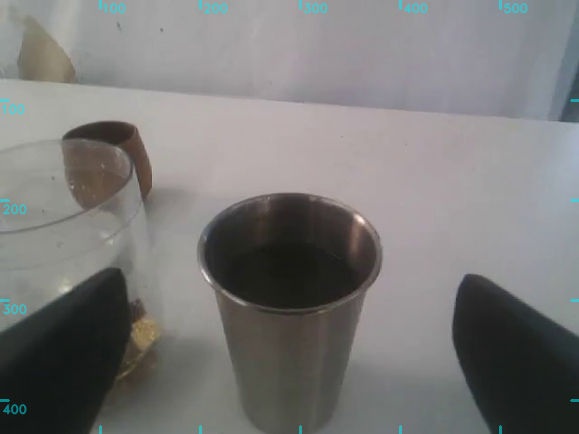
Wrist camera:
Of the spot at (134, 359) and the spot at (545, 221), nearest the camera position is the spot at (134, 359).
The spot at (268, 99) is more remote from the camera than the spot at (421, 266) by 35.3 cm.
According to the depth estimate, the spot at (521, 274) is 37.3 cm from the camera.
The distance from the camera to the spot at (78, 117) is 64.3 cm.
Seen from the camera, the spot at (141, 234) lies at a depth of 23.4 cm.
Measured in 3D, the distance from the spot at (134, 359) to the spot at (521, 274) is 30.6 cm.
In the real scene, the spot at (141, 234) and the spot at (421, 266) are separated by 24.3 cm, point to point.
